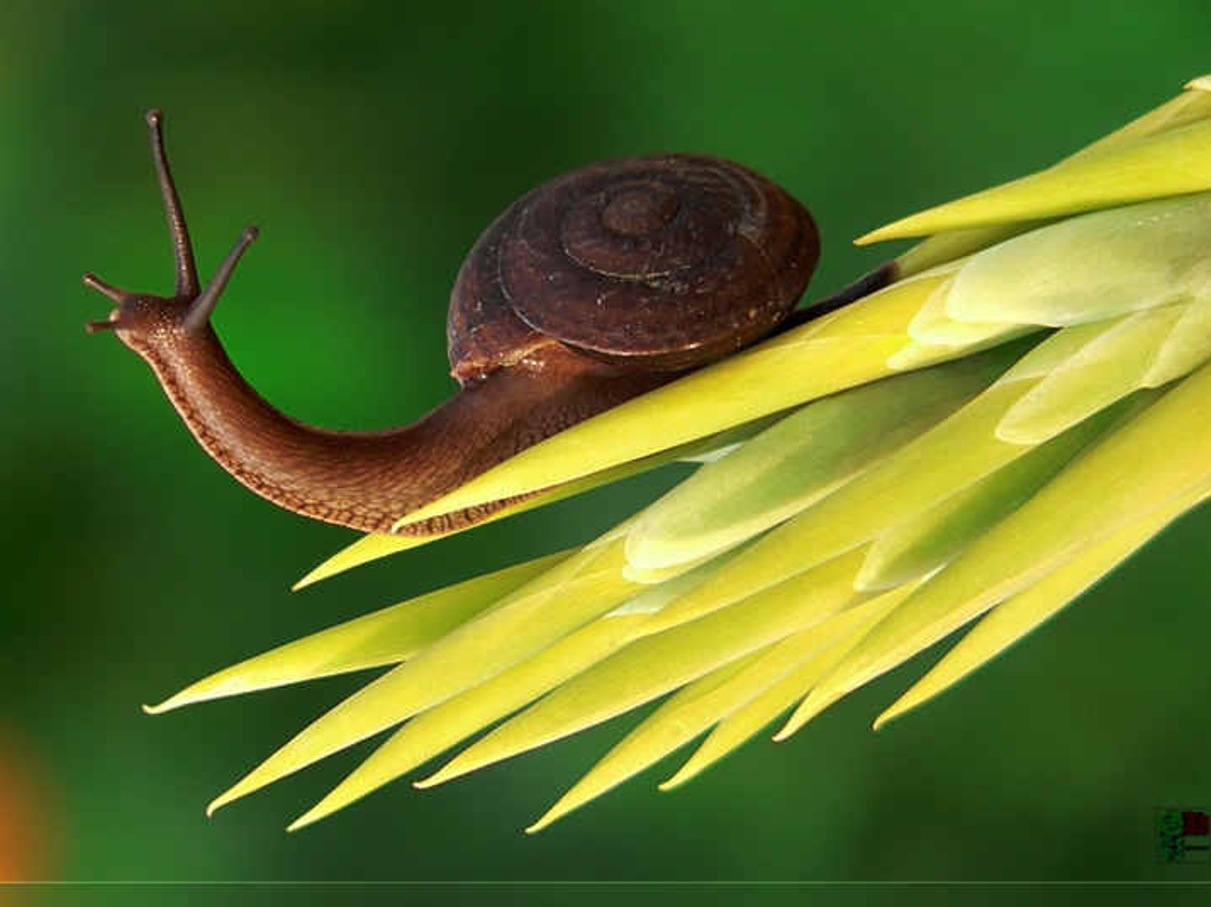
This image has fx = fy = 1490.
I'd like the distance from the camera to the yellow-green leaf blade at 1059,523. Close to 10.5 cm.
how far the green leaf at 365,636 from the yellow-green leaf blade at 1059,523 The distance is about 5.8 cm.
